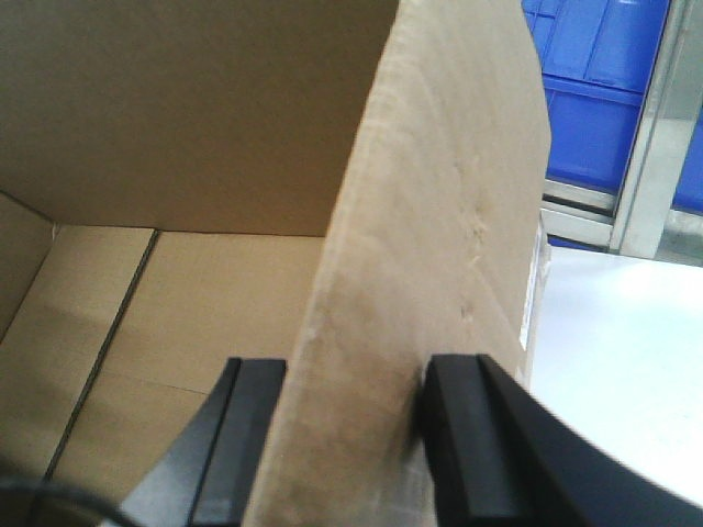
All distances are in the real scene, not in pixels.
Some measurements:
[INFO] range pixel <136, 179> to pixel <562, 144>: 68.0 cm
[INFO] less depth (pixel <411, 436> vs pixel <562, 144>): Pixel <411, 436>
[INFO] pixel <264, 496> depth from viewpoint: 7.2 cm
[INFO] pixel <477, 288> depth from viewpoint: 15.9 cm
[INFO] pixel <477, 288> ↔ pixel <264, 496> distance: 10.1 cm
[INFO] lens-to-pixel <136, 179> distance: 35.9 cm
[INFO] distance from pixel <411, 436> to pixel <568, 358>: 58.7 cm
